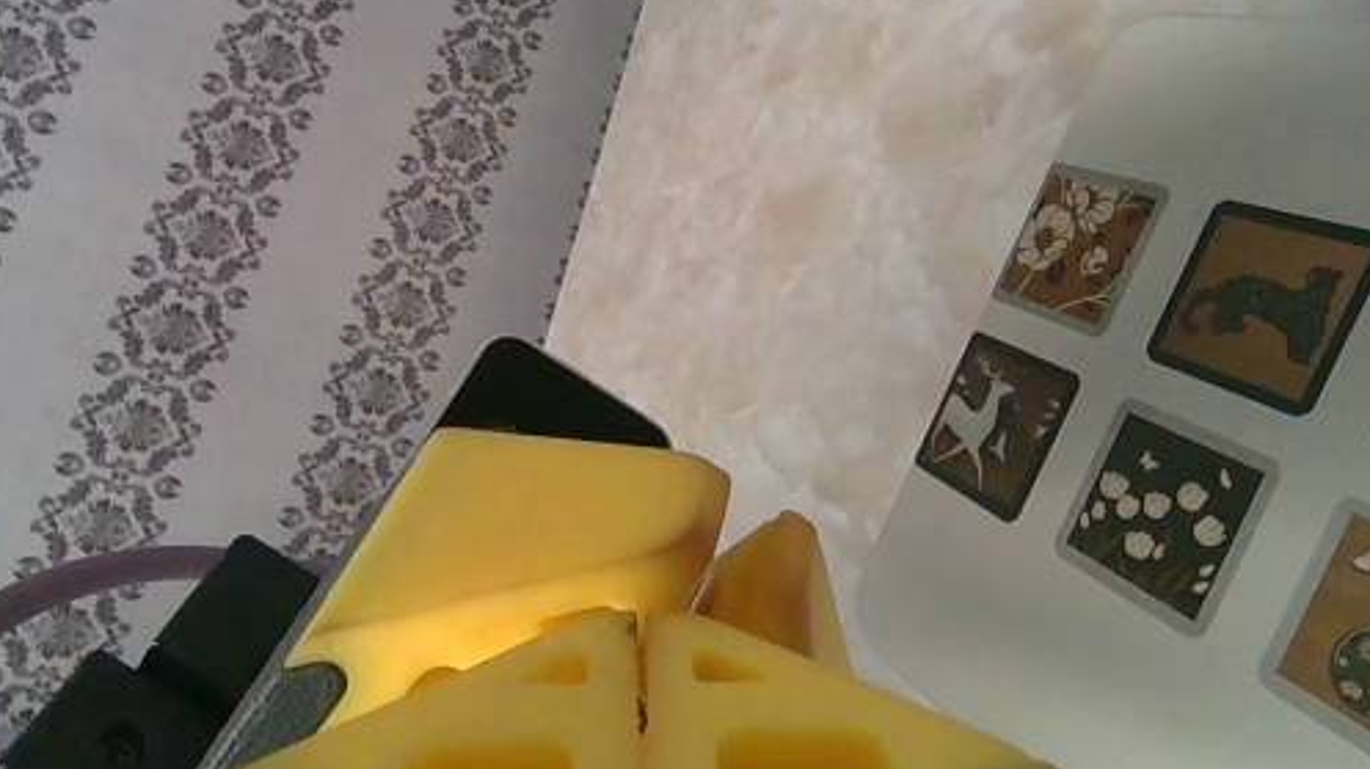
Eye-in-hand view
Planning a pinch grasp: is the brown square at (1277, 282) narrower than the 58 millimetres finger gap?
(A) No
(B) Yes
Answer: B
